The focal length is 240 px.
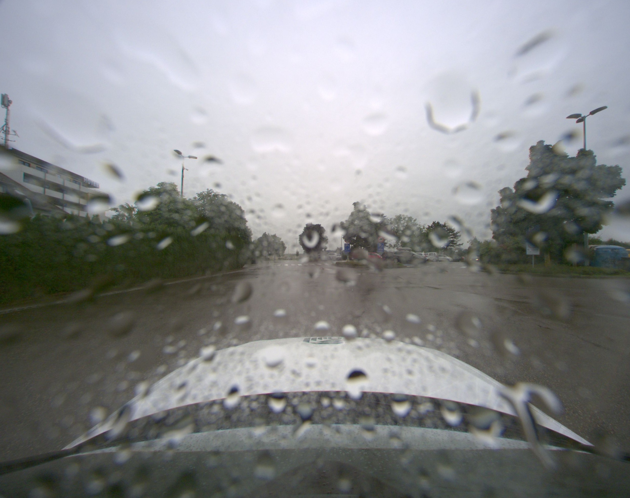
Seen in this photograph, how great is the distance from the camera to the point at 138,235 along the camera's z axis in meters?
11.4

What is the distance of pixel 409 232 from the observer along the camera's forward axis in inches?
2930

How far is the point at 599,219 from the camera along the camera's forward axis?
38.6ft

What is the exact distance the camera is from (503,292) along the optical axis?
793cm

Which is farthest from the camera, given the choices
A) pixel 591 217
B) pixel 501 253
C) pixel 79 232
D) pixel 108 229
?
pixel 501 253

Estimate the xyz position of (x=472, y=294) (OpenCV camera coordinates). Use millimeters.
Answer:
(5079, 1527, 7819)

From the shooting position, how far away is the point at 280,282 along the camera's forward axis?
11.8m

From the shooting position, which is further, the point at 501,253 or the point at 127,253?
the point at 501,253

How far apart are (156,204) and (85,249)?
8.06 metres

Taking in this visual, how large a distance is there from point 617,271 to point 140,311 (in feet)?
78.6

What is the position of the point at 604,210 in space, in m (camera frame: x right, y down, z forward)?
(14.80, -1.90, 12.22)

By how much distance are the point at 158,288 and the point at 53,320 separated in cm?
448

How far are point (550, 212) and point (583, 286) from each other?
5.88 m

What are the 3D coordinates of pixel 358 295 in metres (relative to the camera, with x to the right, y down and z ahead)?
(1.31, 1.58, 7.84)

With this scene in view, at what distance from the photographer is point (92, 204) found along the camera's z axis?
57.9 meters

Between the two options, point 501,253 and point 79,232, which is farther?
point 501,253

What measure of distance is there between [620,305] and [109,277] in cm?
1704

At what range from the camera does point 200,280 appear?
52.6 ft

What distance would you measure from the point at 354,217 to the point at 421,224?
1862 inches

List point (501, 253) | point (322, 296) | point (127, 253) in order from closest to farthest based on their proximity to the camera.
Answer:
point (322, 296) < point (127, 253) < point (501, 253)

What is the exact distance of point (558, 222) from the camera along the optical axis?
13419mm

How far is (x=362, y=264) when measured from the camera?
74.3ft

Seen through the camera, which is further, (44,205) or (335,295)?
(44,205)
